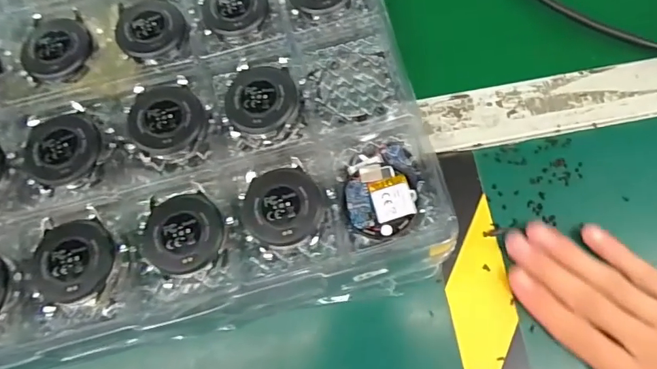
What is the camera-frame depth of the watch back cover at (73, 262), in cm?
25.1
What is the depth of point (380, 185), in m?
0.262
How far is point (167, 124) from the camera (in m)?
0.273
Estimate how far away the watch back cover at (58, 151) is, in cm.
27.3
